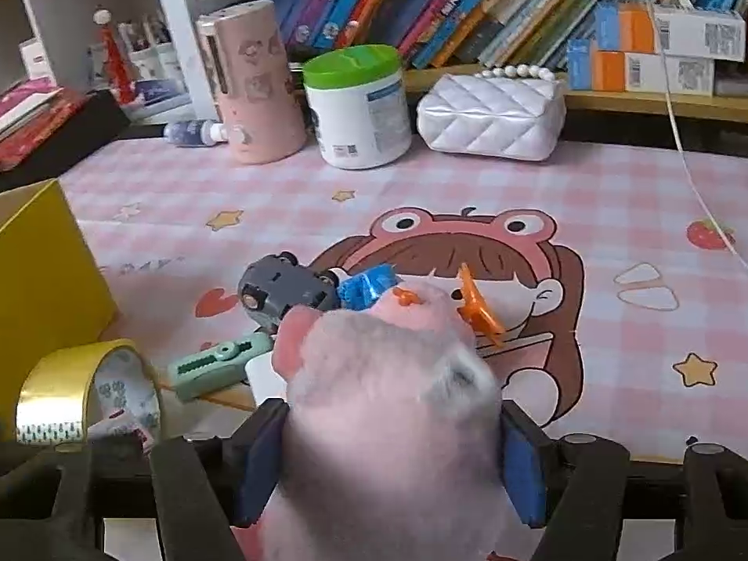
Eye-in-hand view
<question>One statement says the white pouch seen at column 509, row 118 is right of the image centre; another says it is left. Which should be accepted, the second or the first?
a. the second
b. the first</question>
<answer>b. the first</answer>
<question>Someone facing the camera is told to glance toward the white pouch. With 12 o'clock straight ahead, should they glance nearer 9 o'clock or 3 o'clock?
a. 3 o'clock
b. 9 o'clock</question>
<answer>b. 9 o'clock</answer>
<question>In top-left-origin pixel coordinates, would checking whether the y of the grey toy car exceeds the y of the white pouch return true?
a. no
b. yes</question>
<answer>b. yes</answer>
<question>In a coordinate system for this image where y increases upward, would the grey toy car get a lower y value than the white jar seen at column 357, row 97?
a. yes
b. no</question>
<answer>a. yes</answer>
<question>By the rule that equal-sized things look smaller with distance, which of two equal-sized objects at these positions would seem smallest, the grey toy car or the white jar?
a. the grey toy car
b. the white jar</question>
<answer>b. the white jar</answer>
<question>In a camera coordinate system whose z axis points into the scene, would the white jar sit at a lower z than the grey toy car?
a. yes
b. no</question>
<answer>b. no</answer>
